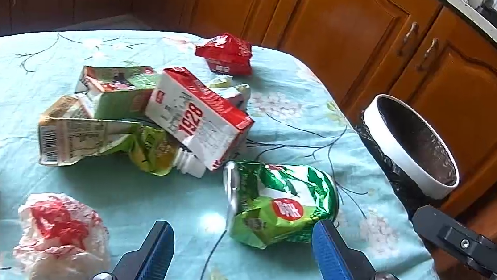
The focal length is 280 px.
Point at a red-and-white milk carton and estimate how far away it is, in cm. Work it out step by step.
Pixel: (196, 116)
Endpoints: (177, 140), (213, 91)
Size in pixels = √((213 − 177)² + (140 − 91)²) = 61 px
Physical size ≈ 5.3 cm
Depth = focal length × physical size / size in pixels = 280 × 5.3 / 61 = 24.3 cm
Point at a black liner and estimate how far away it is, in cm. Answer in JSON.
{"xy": [412, 143], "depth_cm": 47.8}
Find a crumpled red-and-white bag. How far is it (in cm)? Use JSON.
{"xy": [60, 242], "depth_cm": 12.4}
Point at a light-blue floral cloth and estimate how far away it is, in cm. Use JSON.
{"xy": [159, 197], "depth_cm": 22.5}
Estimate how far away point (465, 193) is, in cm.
68.2
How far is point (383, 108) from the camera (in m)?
0.46
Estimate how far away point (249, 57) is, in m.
0.36
